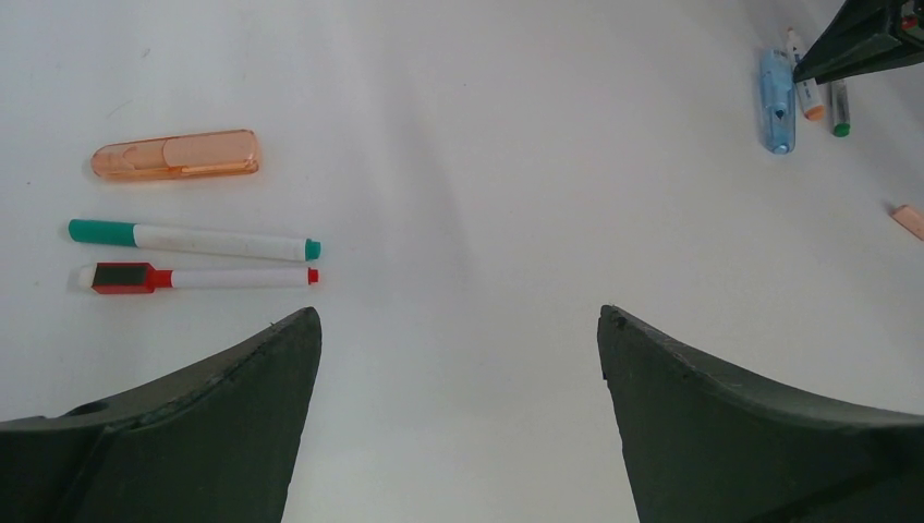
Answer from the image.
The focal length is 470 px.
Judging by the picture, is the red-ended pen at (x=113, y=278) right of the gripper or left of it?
left

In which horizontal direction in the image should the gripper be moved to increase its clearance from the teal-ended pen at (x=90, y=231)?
right

